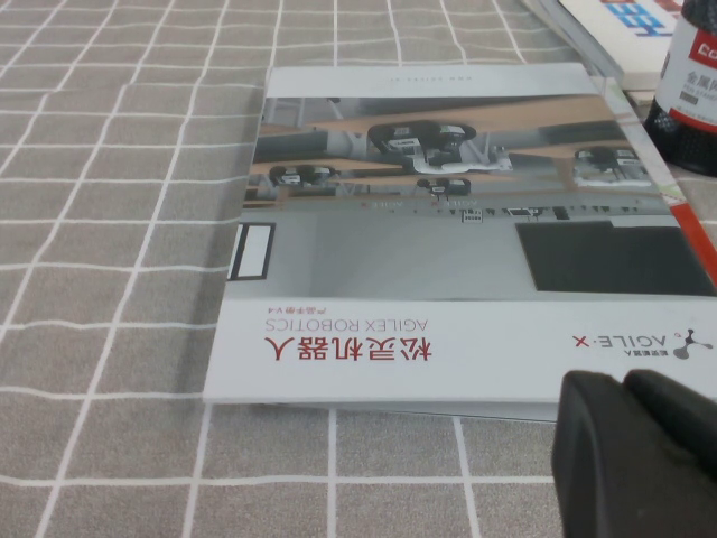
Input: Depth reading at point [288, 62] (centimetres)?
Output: 51.7
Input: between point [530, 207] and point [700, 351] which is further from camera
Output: point [530, 207]
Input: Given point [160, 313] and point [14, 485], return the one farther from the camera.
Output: point [160, 313]
